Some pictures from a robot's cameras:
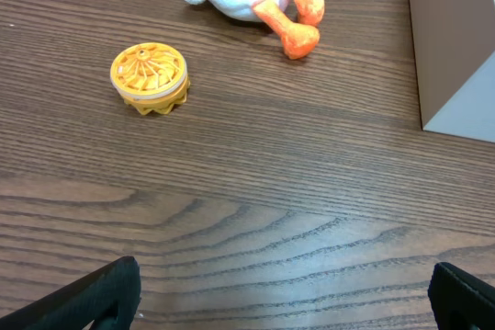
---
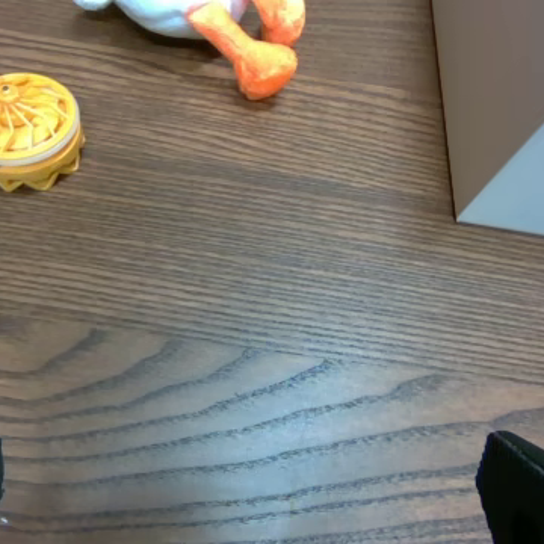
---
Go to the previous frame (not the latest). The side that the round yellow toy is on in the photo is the left.
